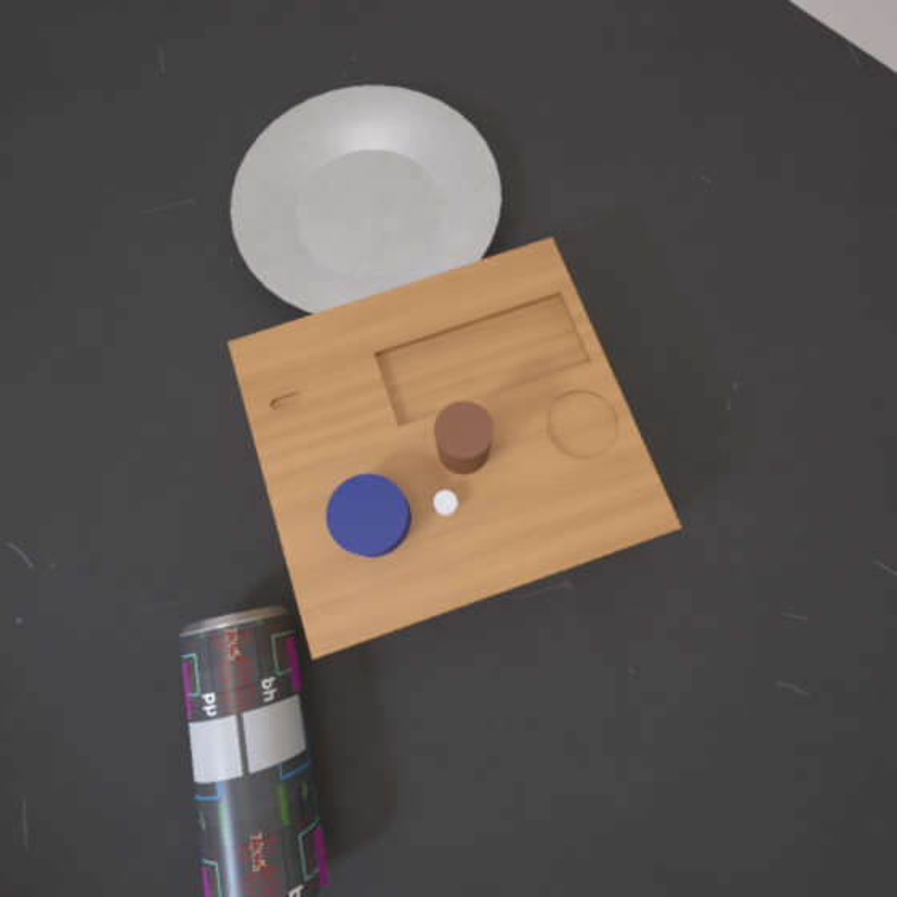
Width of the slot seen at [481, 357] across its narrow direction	42 millimeters
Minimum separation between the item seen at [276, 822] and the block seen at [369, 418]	16 millimeters
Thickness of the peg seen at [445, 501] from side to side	11 millimeters
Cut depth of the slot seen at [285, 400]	3 millimeters
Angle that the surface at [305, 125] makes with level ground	23 degrees
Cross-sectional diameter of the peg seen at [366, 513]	37 millimeters
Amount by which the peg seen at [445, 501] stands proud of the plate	8 millimeters
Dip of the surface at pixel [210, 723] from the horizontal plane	16 degrees
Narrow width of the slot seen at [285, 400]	6 millimeters
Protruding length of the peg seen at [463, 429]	36 millimeters
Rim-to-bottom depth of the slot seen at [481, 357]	5 millimeters
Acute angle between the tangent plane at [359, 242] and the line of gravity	90 degrees
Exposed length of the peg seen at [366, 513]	19 millimeters
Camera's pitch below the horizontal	76 degrees
